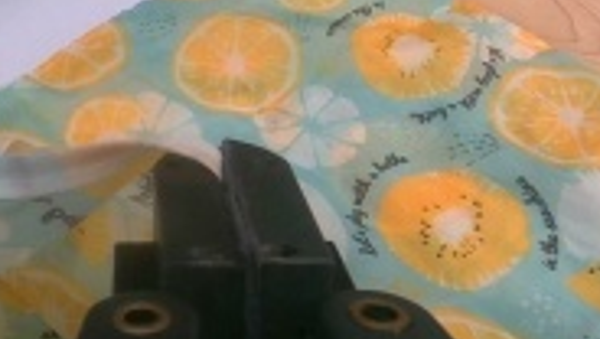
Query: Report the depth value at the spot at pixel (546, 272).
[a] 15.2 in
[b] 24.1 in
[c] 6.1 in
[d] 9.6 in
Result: d
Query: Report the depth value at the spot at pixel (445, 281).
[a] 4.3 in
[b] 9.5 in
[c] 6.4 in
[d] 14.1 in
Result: b
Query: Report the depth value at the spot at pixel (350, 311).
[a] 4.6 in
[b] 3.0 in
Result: b
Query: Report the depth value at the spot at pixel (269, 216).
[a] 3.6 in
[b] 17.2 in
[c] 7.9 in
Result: a
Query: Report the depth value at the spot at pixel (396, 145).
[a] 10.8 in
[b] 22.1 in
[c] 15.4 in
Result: a
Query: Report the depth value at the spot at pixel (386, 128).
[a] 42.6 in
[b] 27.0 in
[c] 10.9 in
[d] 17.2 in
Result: c
